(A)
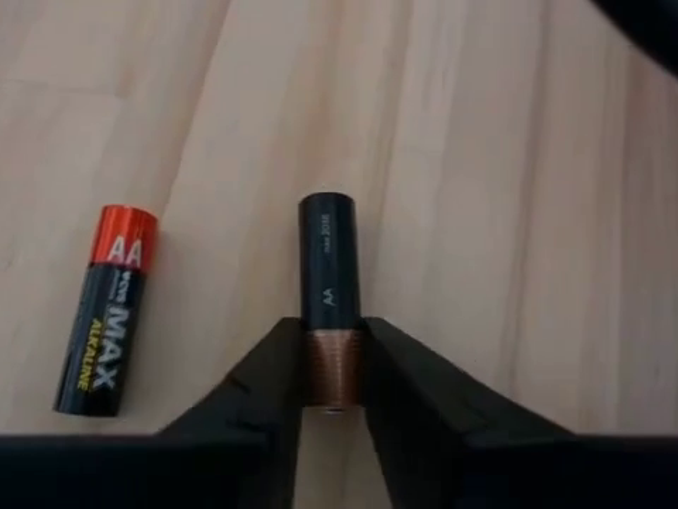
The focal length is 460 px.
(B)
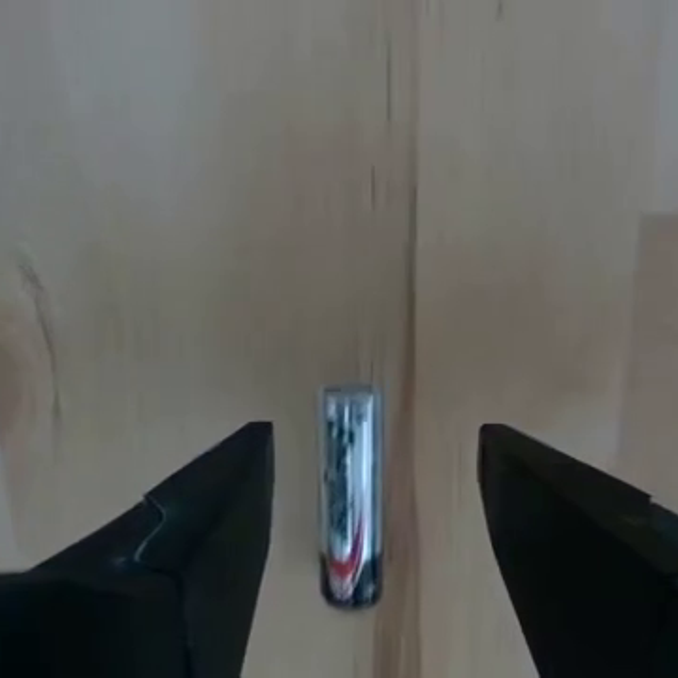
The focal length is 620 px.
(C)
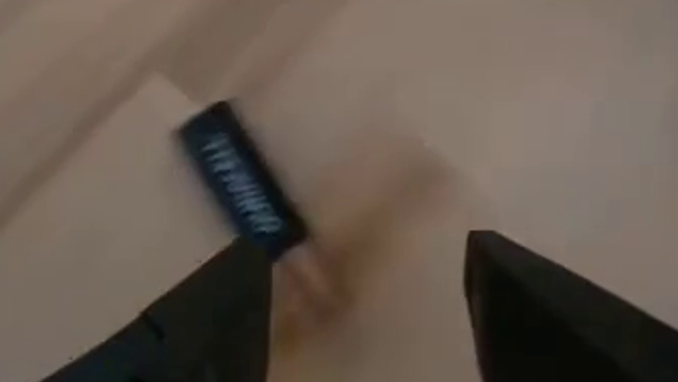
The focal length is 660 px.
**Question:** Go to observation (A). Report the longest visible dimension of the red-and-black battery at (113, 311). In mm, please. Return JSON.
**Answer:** {"result_mm": 42}

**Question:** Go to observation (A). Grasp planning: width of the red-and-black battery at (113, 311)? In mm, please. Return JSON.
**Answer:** {"result_mm": 12}

